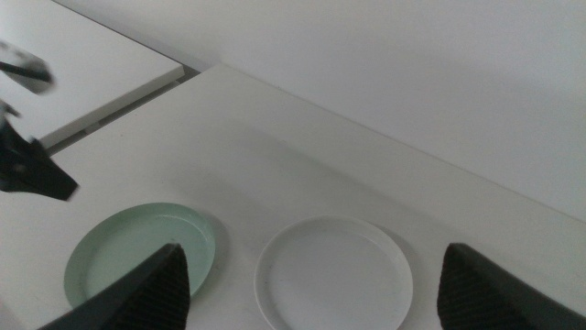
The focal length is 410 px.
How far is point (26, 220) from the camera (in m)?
0.608
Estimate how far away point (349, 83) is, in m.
0.704
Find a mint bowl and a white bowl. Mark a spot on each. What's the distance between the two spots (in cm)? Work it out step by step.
Mint bowl: at (137, 252), depth ≈ 55.9 cm
White bowl: at (333, 274), depth ≈ 52.6 cm
Offset across the image ≈ 26.1 cm
Depth offset = 55.9 - 52.6 = 3.3 cm
Straight-line distance = √(offset across the image² + depth offset²) = √(26.1² + 3.3²) = 26.3 cm
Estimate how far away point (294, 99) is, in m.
0.787
